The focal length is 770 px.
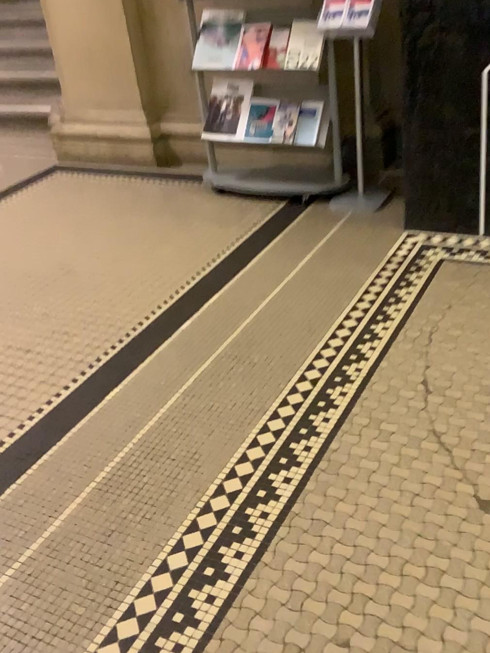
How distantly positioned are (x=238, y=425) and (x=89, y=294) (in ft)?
3.42

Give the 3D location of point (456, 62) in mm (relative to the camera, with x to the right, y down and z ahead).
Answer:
(754, -942, 2662)

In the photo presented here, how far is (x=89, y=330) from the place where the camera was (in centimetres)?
266

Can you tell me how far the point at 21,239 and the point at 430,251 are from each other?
5.97 feet

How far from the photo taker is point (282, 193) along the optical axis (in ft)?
11.8

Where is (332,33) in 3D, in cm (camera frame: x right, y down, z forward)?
(36, -119, 303)

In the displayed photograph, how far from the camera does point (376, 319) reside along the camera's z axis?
250 centimetres

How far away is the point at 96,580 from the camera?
171 cm

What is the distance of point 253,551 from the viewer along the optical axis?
172cm

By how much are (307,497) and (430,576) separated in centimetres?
35

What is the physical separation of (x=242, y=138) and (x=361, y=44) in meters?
0.69

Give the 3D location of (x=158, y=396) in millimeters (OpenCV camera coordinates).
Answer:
(-253, 203, 2285)

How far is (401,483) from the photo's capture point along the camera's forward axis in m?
1.84

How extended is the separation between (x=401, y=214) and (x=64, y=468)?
5.80 ft

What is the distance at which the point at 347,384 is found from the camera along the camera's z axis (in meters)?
2.21

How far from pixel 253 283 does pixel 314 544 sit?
129cm

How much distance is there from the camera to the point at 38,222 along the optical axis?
365cm

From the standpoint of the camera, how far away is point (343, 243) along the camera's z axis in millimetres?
3043
